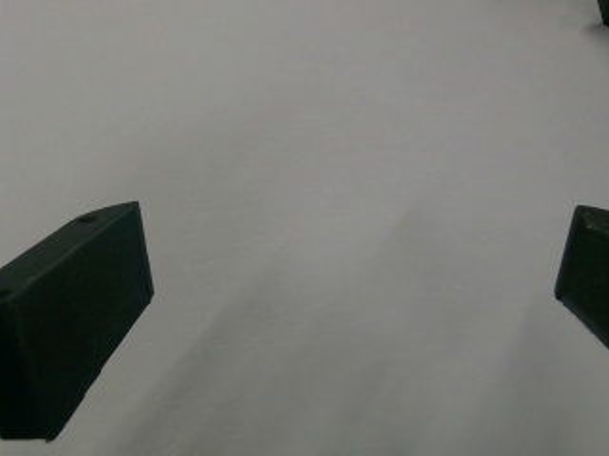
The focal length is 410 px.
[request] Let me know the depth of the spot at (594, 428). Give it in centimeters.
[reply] 12.1 centimeters.
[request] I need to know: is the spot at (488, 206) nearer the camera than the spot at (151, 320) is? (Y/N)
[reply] N.
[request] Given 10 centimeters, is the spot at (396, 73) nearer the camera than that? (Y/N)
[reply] N.
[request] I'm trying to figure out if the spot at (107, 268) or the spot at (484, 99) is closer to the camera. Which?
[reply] The spot at (107, 268).
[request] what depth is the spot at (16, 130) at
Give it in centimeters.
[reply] 16.9 centimeters.
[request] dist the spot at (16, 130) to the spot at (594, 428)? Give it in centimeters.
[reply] 23.2 centimeters.
